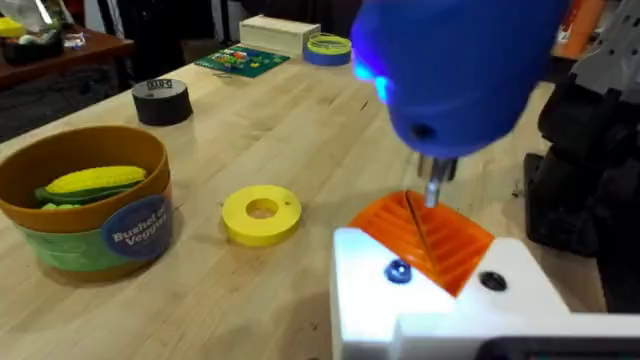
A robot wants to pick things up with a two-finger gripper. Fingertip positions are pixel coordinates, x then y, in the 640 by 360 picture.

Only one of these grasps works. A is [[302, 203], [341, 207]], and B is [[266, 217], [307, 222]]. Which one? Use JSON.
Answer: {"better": "B", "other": "misses"}

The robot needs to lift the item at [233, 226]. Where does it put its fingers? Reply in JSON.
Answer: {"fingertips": [[264, 216], [307, 218]]}

